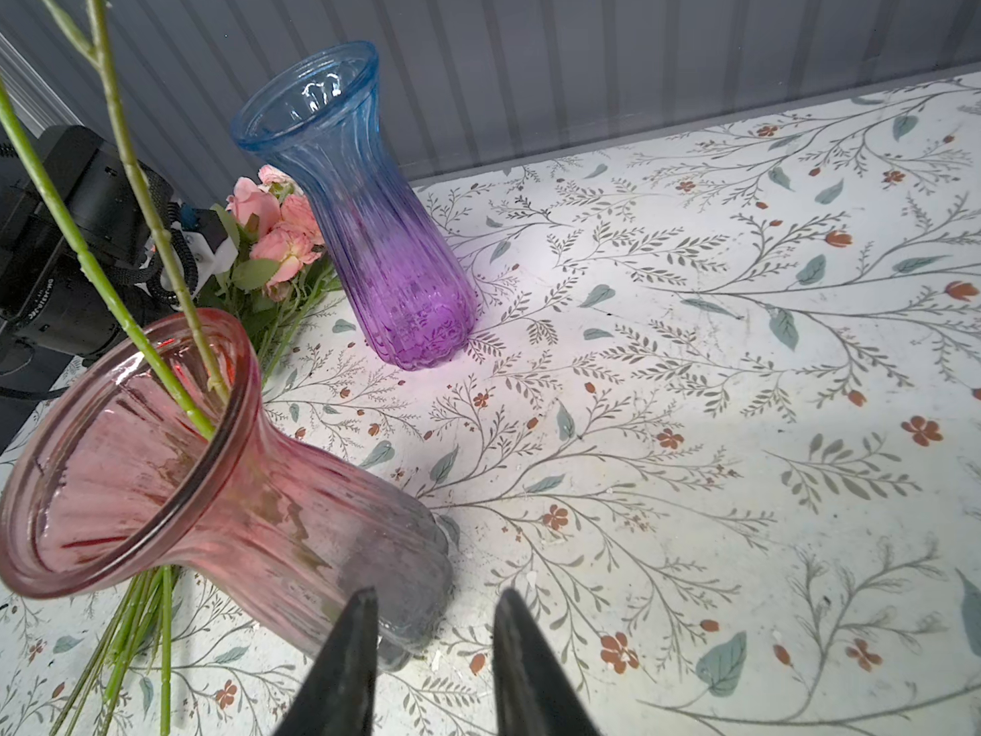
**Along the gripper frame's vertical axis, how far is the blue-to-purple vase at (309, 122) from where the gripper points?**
8.4cm up

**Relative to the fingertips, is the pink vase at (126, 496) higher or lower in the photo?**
higher

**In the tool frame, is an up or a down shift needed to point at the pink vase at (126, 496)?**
down

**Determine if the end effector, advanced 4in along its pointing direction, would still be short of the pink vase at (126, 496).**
nope

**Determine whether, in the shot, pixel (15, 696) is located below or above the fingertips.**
below

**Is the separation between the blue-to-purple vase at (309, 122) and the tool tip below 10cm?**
nope

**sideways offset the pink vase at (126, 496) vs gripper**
12.1cm to the left

